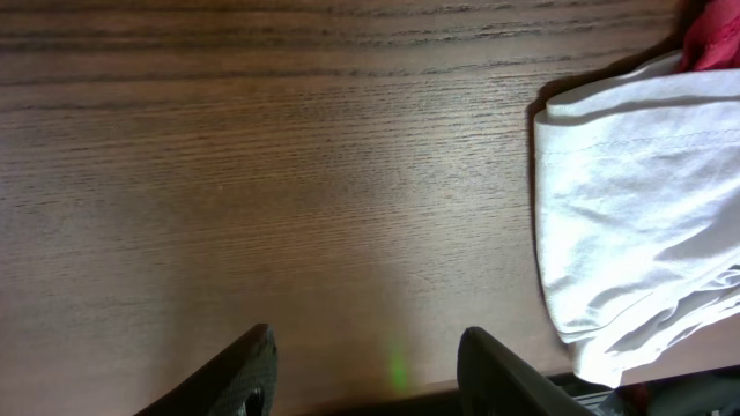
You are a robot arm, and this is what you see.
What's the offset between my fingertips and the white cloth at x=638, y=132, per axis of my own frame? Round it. 11 cm to the right / 4 cm up / 8 cm forward
